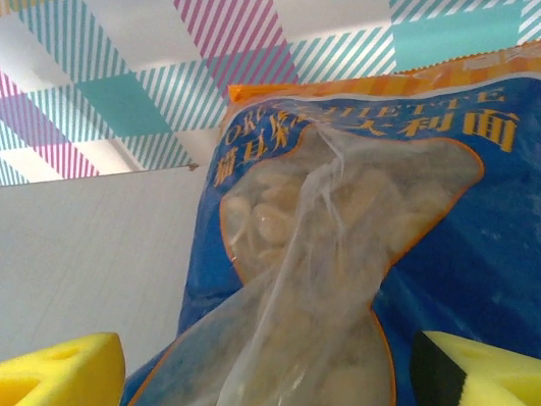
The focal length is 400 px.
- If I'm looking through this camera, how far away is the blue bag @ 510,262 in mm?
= 120
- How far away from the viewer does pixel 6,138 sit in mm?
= 579
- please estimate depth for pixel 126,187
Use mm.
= 282
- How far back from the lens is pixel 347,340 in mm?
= 117
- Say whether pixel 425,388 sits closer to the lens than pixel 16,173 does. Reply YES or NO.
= YES
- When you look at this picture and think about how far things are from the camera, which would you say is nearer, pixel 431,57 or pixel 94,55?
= pixel 431,57
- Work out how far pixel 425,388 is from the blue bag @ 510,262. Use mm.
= 55
